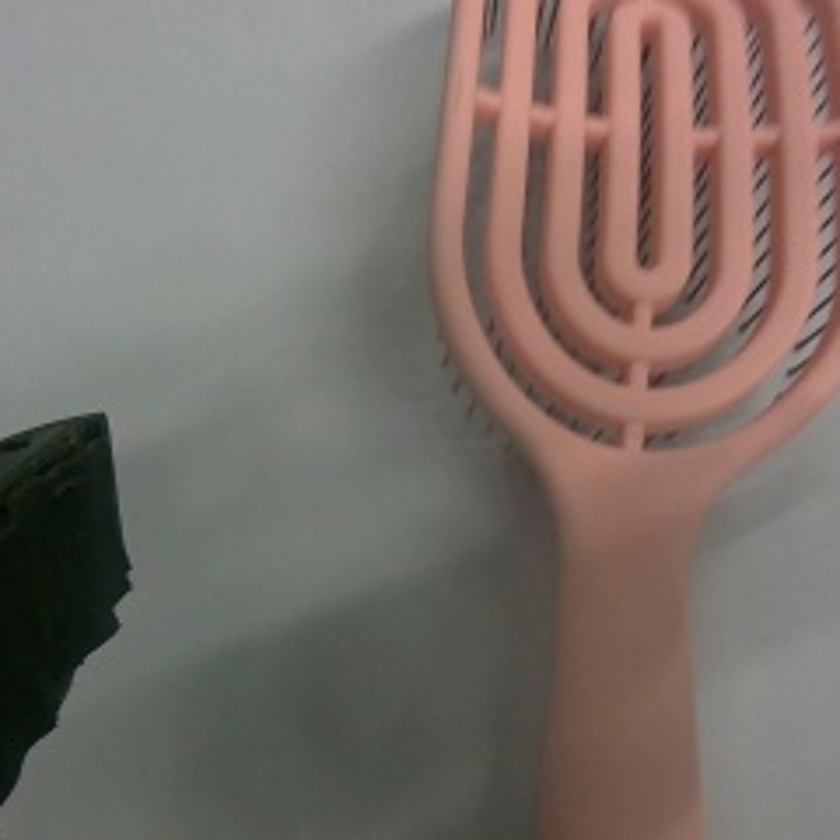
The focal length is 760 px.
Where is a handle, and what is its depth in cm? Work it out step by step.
Position in the image: (621, 764)
Edges: (555, 662), (692, 664)
Size in pixels = sqrt((692 - 555)**2 + (664 - 662)**2) = 137 px
True size ~ 2.0 cm
Distance = focal length * true size / size in pixels = 760 * 2.0 / 137 = 11.1 cm
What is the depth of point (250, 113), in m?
0.171
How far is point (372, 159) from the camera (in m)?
0.166
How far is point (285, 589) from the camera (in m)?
0.140
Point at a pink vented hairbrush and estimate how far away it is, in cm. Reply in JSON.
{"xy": [659, 194], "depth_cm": 12.6}
